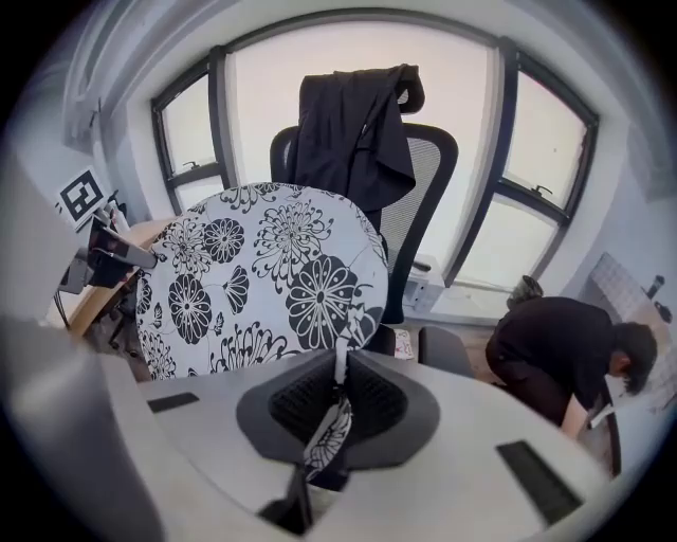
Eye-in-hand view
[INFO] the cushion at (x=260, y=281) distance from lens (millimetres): 163
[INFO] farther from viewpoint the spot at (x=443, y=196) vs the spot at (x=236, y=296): spot at (x=443, y=196)
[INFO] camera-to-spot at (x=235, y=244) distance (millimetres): 194
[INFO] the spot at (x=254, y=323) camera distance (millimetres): 149
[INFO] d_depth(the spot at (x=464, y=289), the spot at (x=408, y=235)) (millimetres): 706
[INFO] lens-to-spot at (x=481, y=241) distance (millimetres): 864
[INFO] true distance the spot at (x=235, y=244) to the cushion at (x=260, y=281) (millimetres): 81
